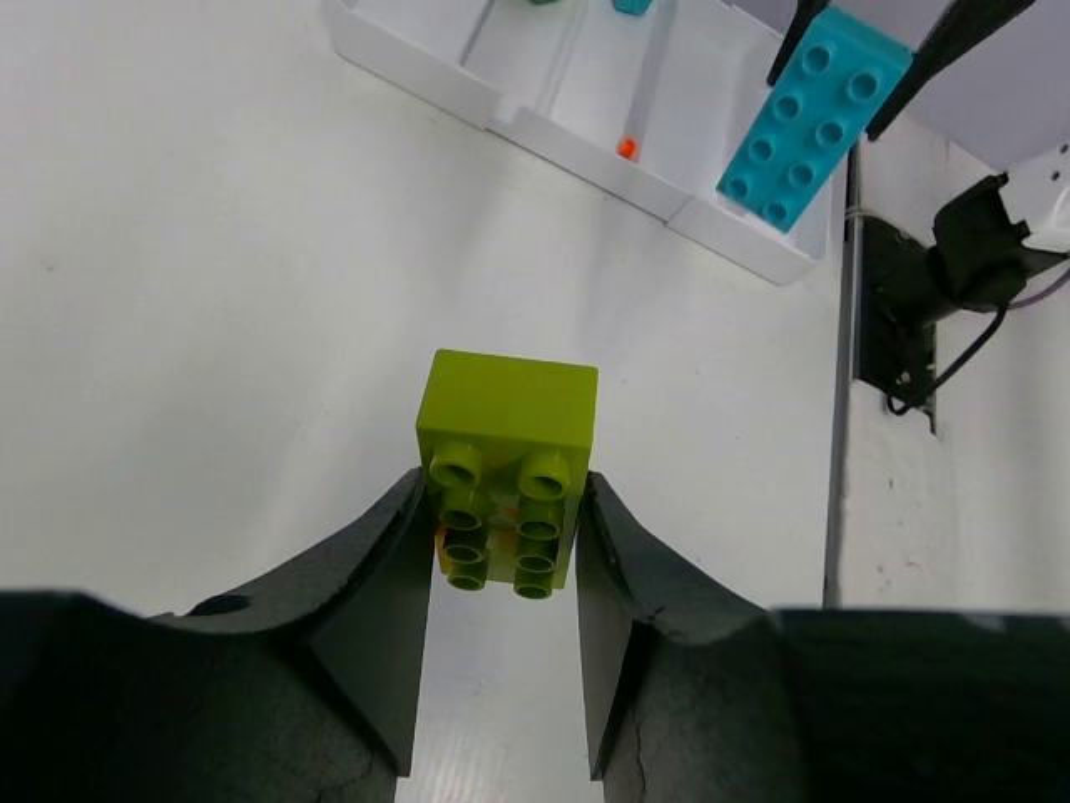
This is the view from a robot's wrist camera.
**Before I pick it up, is the lime green lego at [504, 422] wider than 1.9 inches? (yes/no)**
no

**Could you estimate how far the lime green lego at [504, 422] is from the camera? Round it. Use a full sentence.**
From the lens, the lime green lego at [504, 422] is about 5 inches away.

